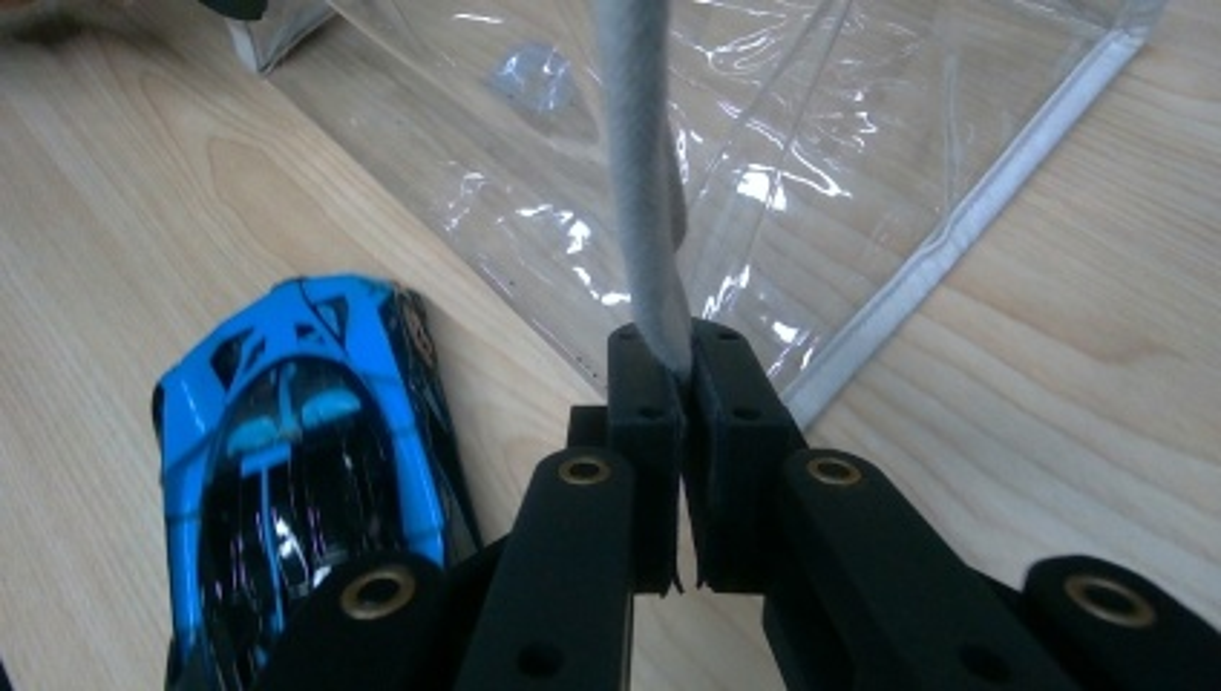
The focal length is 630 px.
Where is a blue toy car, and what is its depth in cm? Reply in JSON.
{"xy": [295, 467], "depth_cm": 14.1}
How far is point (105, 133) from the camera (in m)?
0.241
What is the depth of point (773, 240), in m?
0.183
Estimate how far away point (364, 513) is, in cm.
13.5
